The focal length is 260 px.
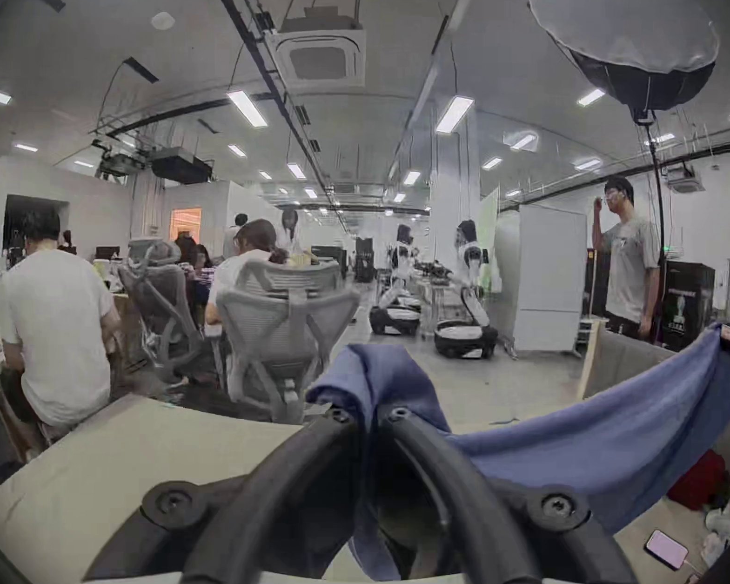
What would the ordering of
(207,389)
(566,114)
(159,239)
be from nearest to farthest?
(159,239), (207,389), (566,114)

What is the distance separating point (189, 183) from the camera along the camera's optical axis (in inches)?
212.85

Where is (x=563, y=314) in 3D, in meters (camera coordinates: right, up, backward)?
(2.406, -0.286, -2.638)

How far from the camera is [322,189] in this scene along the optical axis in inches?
277.46

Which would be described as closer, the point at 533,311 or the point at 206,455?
the point at 206,455

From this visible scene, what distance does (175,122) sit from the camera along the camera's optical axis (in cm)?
453.6

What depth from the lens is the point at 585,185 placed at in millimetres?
5209

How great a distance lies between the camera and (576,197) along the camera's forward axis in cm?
559.4

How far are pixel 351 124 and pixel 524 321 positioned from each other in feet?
19.264

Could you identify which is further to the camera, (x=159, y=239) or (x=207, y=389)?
(x=207, y=389)

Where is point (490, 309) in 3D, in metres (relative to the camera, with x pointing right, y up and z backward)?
(1.727, -0.243, -3.387)

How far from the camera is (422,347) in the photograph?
3.126 metres

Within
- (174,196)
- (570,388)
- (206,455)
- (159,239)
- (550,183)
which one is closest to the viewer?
(206,455)

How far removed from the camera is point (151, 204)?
16.519 ft

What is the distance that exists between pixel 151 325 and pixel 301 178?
265.48 inches

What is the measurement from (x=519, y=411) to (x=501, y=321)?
5.459ft

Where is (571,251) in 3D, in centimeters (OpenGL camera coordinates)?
(246.2, 47.2, -251.5)

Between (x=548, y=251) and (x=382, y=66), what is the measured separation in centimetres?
426.4

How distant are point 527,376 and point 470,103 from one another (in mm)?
3603

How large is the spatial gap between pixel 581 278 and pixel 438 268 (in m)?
1.871

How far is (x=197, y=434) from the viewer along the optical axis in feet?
2.217

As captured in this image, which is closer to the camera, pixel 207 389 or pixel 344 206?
pixel 207 389

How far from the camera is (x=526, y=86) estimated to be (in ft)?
11.779
